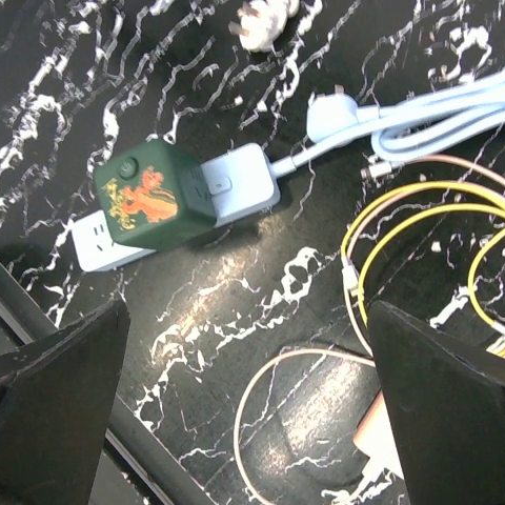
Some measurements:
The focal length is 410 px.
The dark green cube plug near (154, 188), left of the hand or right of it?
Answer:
left
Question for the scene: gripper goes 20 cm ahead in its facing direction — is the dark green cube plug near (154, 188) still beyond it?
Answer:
no
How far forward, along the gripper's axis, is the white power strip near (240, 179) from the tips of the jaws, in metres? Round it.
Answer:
0.15 m
